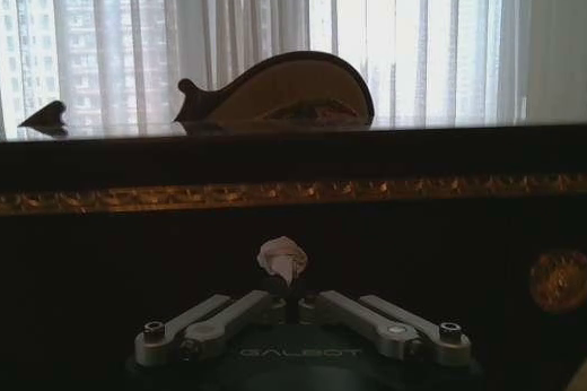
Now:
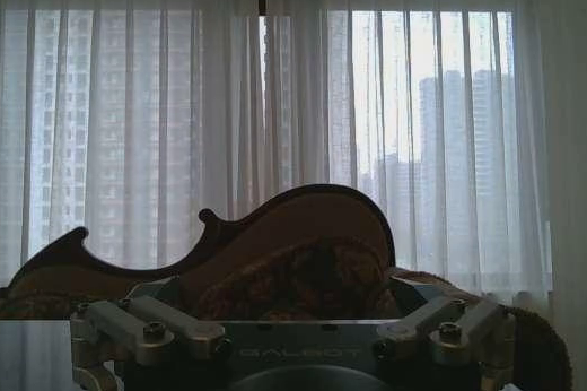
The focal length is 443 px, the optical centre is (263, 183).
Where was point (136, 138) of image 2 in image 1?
[104, 2]
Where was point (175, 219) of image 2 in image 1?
[153, 87]
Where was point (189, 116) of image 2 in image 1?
out of view
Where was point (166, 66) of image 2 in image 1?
out of view
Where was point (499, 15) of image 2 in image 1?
out of view
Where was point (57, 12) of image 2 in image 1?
out of view
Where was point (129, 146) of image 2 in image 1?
[98, 11]
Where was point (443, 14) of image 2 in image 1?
out of view
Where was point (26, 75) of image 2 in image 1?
out of view
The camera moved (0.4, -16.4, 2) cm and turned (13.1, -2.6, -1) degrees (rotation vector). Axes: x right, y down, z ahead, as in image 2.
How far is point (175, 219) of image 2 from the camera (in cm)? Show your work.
Same point in image 1: (153, 87)
Lens distortion: small
Corrected for the turn = (153, 87) rotated by (-13.1, 2.6, 1) degrees = (177, 189)
Parallax in y = 189 - 219 = -30 px
Pixels from centre = 189 - 183 = 6 px
Depth = (focal length * move down - pixels from centre * move ahead) / parallax = (443 * (-16.4) - 6 * 2) / (-30) = (-7265.2 - 12) / (-30) = -7277.2 / (-30) = 242.6 cm
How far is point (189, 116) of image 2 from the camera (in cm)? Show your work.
Same point in image 1: out of view, so can't triangulate
Estimated depth: about 250.2 cm
